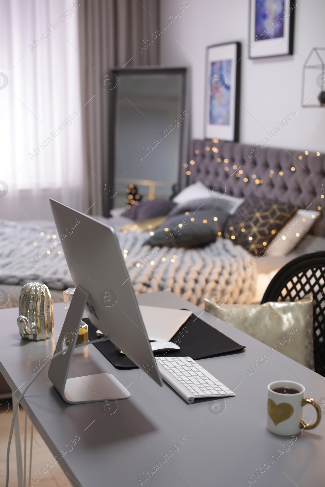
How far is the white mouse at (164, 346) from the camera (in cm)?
127.6
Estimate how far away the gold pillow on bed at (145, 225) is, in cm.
360.5
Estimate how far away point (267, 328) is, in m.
1.510
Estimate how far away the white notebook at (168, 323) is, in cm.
144.7
